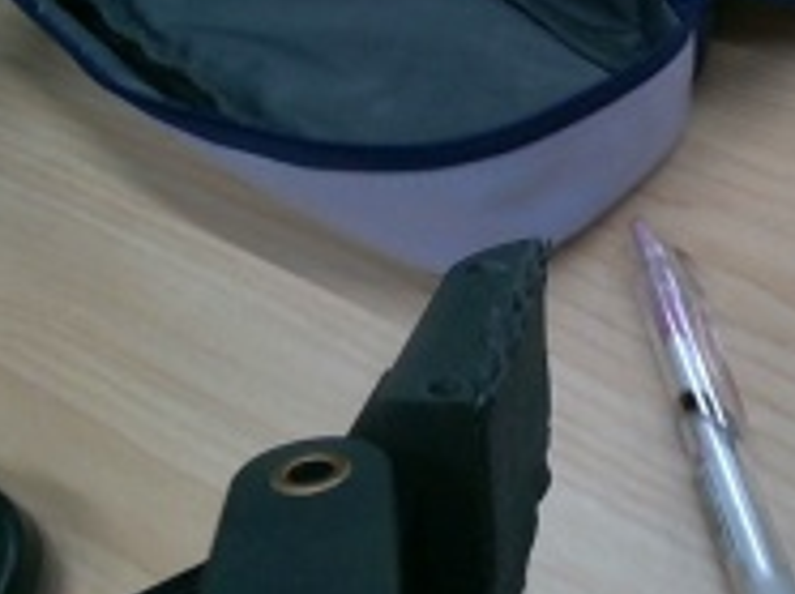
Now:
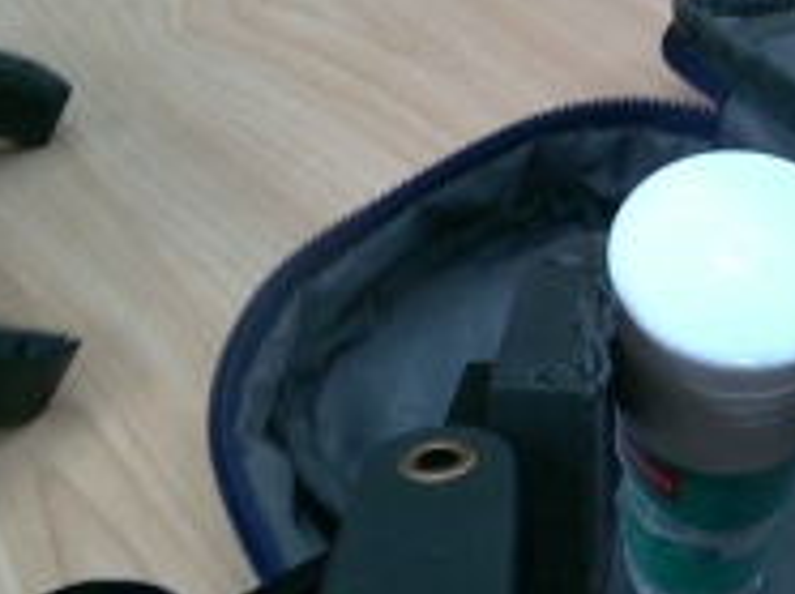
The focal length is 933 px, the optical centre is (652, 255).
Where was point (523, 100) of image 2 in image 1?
out of view
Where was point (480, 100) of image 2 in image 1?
out of view
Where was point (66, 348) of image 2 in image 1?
moved
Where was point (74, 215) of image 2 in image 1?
out of view
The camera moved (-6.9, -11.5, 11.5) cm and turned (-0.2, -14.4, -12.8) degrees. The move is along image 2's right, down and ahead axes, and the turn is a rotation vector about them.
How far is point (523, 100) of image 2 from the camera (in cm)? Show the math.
Match in image 1: out of view, so can't triangulate
Depth ≈ 26.0 cm
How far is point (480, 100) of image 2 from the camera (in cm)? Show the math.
Match in image 1: out of view, so can't triangulate
Depth ≈ 26.1 cm
